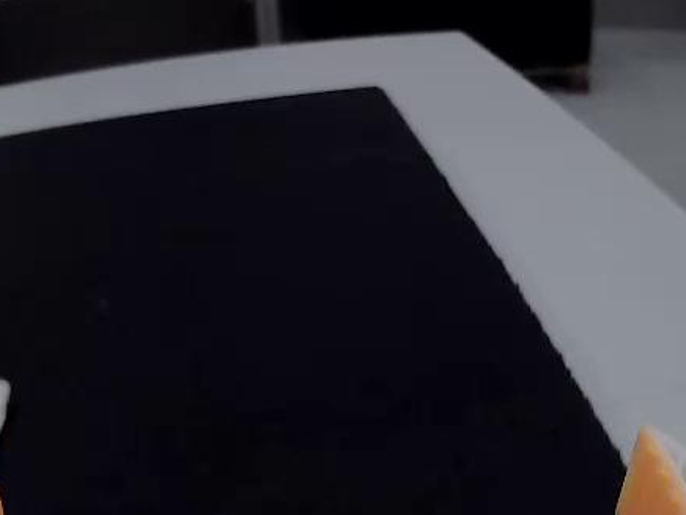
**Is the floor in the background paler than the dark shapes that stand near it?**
Yes, it is paler.

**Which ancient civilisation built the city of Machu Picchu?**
The Inca civilisation.

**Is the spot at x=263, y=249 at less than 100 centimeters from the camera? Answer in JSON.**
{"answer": true}

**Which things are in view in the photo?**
A pale table, a black mat-like covering, orange gripper tips, a small white object at the left edge, and a dim floor and dark shapes in the background are in view.

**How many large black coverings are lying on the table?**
One covering.

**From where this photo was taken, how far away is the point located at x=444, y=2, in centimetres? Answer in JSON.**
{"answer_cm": 307.1}

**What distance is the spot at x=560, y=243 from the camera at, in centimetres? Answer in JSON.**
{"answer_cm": 59.5}

